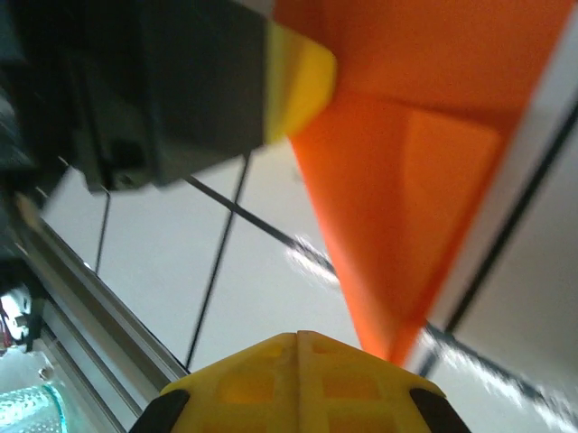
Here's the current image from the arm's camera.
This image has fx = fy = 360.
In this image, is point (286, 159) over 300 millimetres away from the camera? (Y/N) N
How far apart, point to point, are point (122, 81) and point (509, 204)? 110 millimetres
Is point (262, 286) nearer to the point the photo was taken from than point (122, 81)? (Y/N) N
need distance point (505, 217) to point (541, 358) 41 millimetres
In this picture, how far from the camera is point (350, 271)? 132 millimetres
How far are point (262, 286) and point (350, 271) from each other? 45 millimetres
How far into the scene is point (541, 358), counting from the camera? 101 millimetres
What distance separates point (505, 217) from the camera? 103 millimetres
